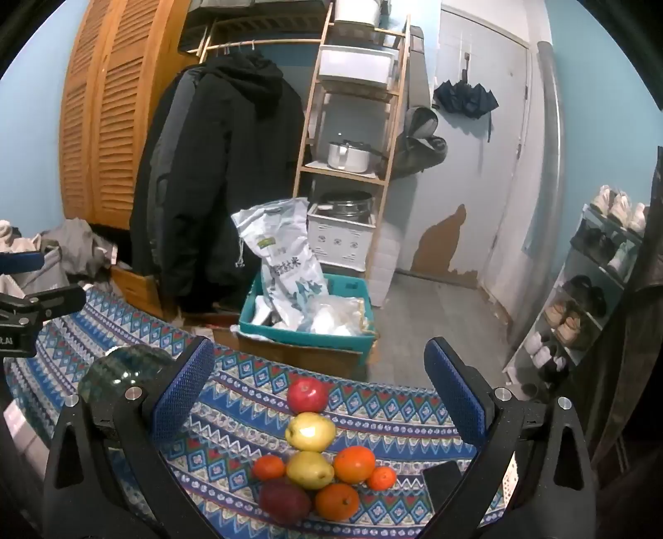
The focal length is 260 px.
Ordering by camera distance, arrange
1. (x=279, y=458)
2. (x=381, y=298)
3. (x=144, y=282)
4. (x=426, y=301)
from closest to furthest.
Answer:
(x=279, y=458), (x=144, y=282), (x=381, y=298), (x=426, y=301)

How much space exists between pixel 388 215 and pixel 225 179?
28.95 inches

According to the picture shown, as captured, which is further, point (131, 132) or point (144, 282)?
point (144, 282)

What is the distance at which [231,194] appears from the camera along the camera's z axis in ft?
2.159

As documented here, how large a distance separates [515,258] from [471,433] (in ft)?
5.905

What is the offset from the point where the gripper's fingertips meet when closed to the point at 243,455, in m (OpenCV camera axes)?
(-0.123, 0.256, 0.180)

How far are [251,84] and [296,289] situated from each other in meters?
0.630

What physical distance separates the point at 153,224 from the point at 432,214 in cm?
153.9

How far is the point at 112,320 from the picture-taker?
481mm

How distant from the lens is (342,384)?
1.483 ft

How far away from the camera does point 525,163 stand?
1170 millimetres

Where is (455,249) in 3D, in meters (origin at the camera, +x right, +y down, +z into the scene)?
(0.944, -0.133, 1.615)

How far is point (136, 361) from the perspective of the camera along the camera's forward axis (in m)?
0.389

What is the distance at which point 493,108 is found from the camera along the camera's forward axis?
0.984 m

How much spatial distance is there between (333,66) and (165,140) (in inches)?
21.36

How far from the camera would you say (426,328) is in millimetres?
1251

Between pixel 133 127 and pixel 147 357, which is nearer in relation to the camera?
pixel 147 357

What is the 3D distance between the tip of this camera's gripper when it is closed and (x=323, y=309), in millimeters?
548

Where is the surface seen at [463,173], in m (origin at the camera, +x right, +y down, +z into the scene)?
(0.913, -0.608, 1.370)

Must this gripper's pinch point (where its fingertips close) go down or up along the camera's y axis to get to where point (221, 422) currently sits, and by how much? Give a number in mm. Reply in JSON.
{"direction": "down", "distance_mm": 216}

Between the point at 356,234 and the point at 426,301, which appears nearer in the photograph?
the point at 356,234

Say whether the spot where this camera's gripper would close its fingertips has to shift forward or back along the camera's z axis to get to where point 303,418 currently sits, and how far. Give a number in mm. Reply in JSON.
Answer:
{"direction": "forward", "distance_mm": 215}

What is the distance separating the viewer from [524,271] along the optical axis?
4.133 ft

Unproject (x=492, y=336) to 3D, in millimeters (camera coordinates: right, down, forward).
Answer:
(1012, 403, 1219)

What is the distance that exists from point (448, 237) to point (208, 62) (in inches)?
65.36

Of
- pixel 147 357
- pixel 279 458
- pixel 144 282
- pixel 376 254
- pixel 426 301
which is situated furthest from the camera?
pixel 426 301

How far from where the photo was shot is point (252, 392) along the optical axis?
41.5cm
